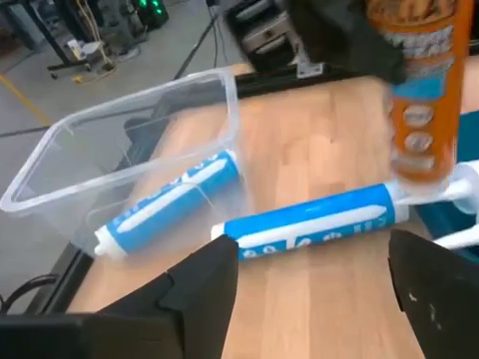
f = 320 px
**In your own frame, how far and which ways do you need to move to touch the orange sealant tube located at x=423, y=91 (cm)?**
right 6.1 centimetres, up 4.4 centimetres, forward 7.0 centimetres

